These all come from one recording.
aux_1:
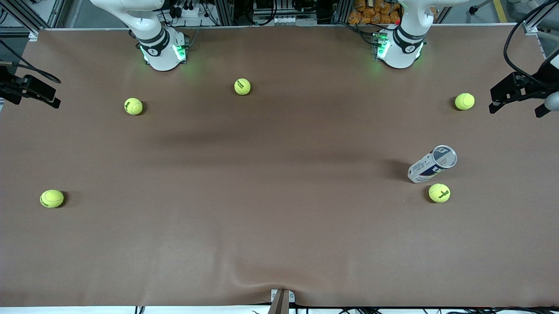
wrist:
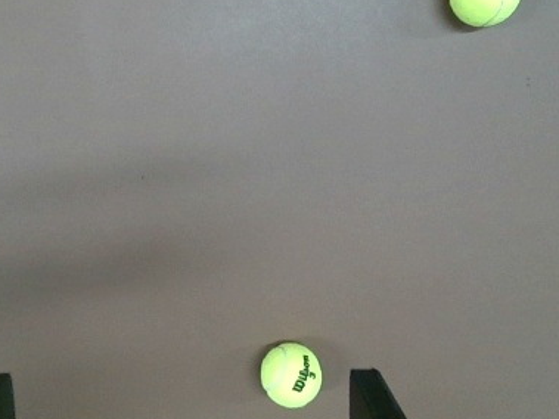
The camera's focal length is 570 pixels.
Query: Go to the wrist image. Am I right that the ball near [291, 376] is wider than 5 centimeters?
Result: yes
